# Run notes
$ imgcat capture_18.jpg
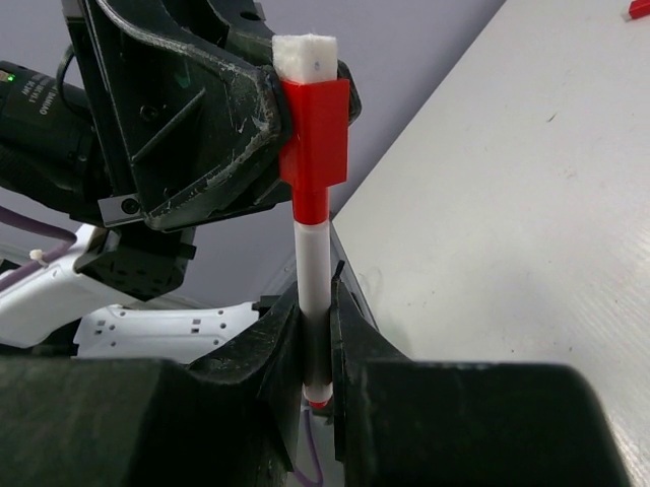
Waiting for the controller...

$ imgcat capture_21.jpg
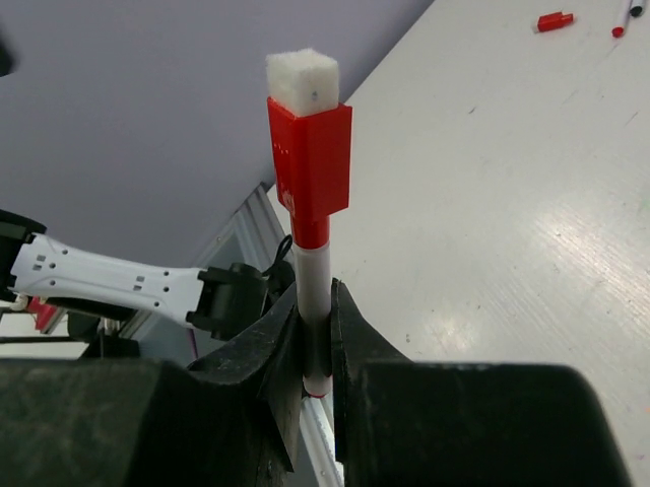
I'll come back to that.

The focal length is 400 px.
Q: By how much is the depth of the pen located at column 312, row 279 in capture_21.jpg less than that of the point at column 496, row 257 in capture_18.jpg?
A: 30.9 cm.
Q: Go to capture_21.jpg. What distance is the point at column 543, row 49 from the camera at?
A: 44.7 cm.
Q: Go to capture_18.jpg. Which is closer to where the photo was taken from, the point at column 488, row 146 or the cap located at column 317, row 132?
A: The cap located at column 317, row 132.
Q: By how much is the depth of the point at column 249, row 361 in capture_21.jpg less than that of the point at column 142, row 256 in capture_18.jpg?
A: 17.5 cm.
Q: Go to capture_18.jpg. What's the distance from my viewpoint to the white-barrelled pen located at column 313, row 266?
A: 10.3 cm.
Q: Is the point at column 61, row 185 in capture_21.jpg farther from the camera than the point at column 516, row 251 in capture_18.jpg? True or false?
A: True.
